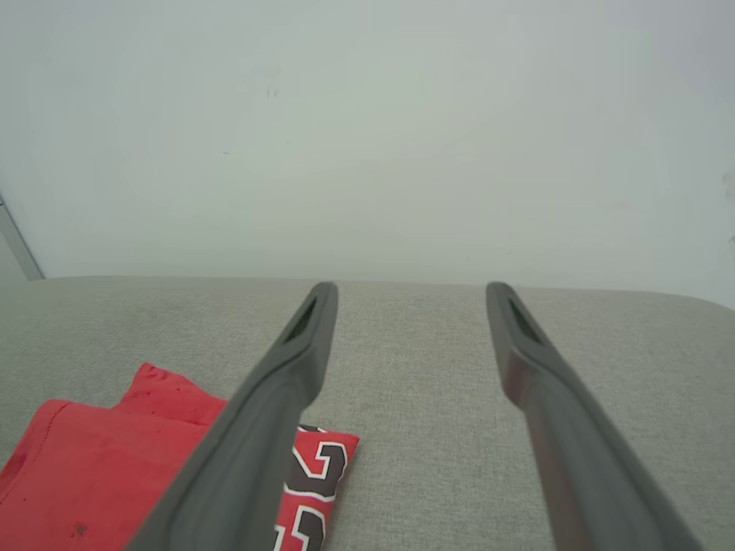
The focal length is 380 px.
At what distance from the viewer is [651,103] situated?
18.45 inches

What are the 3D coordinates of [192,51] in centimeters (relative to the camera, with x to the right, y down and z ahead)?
(-27.0, -34.8, 59.5)

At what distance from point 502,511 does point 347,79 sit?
0.562 metres

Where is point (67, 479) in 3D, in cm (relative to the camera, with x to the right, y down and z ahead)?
(-19.0, 12.9, 24.7)

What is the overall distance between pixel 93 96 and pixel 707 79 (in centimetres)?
95.8

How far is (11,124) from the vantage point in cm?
73.9

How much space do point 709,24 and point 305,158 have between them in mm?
592

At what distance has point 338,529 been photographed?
0.754 feet

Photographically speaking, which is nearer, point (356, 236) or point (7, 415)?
point (7, 415)

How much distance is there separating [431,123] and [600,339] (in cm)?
38.1

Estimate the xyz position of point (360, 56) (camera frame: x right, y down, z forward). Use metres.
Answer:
(-0.010, -0.318, 0.537)

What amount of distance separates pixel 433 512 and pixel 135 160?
75.7cm

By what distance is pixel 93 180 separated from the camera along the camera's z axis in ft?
2.477

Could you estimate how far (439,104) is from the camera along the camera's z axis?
1.768ft

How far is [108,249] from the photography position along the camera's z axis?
0.833 metres

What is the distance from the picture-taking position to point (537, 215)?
1.890 feet

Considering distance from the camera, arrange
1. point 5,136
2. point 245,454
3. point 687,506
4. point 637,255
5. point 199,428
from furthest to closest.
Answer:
point 5,136, point 637,255, point 199,428, point 687,506, point 245,454

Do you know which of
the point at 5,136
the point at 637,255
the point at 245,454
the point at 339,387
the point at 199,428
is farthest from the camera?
the point at 5,136

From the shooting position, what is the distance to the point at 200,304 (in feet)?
1.640

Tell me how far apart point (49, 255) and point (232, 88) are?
0.627 m

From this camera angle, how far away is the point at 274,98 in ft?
1.951

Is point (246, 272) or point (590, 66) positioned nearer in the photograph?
point (590, 66)

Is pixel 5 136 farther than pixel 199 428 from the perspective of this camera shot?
Yes
